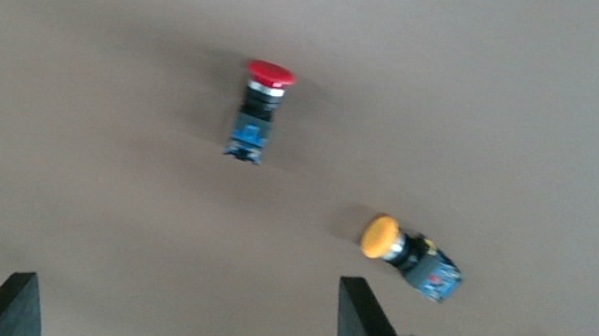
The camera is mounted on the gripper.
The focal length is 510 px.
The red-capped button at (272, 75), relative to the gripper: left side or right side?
right
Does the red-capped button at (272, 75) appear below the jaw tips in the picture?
no
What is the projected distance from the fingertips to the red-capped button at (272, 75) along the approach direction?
24.1 cm
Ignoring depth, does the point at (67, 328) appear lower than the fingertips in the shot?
yes
